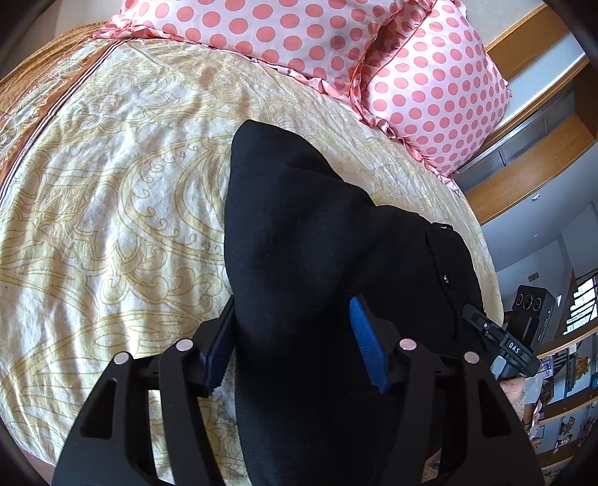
What distance is the cream patterned bedspread located at (112, 180) from the camera at? Give it in cm.
Answer:
10.5 cm
The spot at (265, 162) — depth? Give it in cm.
Answer:
13.7 cm
Is the spot at (133, 260) nearer to the point the photo was taken from than the spot at (224, 263)? Write 1 for yes and 0 for no.
Answer:
1
